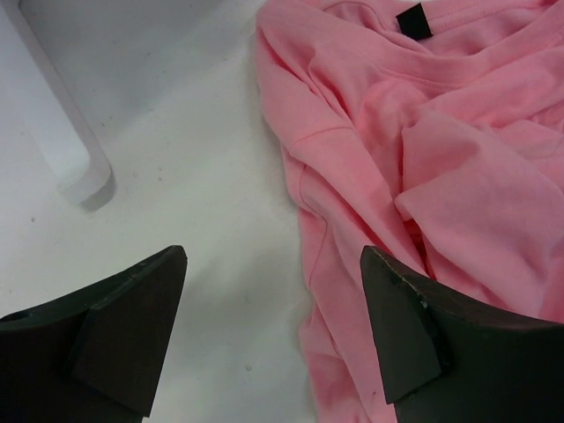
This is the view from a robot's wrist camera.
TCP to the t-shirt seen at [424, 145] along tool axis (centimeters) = 6
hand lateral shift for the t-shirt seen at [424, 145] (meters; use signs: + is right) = 0.08
